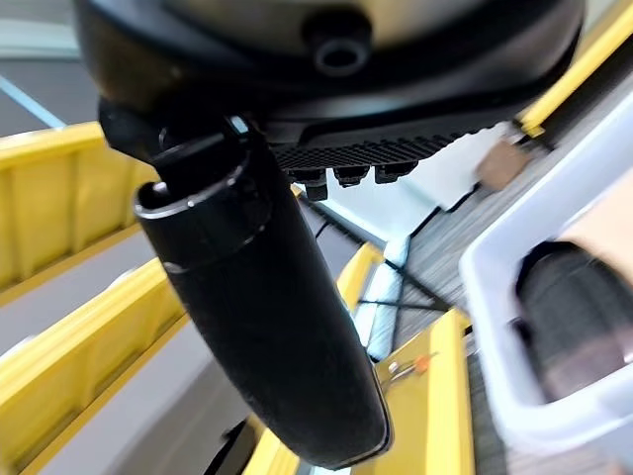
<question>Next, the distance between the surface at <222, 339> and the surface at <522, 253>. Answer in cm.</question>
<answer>Approx. 55.7 cm.</answer>
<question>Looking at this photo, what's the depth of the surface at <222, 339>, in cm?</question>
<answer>Approx. 6.3 cm.</answer>
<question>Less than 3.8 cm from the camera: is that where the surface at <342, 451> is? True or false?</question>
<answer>False.</answer>
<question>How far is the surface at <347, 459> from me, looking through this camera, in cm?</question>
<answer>Approx. 8.3 cm.</answer>
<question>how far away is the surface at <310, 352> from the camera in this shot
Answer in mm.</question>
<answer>Approx. 65 mm.</answer>
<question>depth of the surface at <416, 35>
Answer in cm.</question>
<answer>Approx. 4.5 cm.</answer>
